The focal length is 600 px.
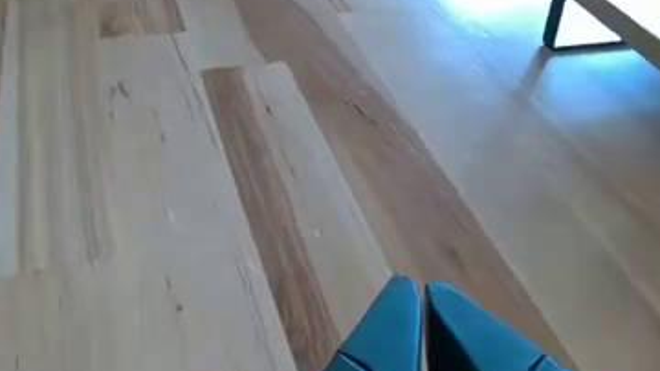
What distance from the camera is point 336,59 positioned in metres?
0.322

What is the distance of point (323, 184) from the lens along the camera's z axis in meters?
0.247

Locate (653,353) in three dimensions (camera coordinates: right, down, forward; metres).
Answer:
(0.112, 0.058, 0.194)

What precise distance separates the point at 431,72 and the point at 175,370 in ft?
0.682

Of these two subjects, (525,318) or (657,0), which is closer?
(525,318)

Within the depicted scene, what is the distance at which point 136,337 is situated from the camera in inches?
7.45

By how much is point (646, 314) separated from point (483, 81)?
15.4 centimetres

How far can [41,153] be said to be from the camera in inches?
9.85

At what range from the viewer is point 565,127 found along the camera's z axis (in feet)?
0.955

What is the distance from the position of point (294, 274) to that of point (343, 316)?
0.081ft

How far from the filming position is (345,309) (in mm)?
201

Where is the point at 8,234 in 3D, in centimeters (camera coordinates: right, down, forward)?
(-11.2, 1.7, 21.7)

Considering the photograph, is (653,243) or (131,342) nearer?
(131,342)

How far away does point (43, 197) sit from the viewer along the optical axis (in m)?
0.232

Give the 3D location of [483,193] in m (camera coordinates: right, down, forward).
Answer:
(0.066, 0.004, 0.250)

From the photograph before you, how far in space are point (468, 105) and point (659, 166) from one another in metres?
0.096

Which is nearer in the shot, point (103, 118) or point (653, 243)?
point (653, 243)

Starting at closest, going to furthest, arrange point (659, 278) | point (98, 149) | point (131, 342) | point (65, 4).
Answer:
point (131, 342)
point (659, 278)
point (98, 149)
point (65, 4)

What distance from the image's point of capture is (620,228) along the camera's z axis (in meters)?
0.239

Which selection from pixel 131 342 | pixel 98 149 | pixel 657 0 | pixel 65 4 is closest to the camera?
pixel 131 342

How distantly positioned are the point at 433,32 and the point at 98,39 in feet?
0.609

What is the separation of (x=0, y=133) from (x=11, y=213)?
0.168 ft

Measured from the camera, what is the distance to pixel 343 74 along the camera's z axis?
0.312 m
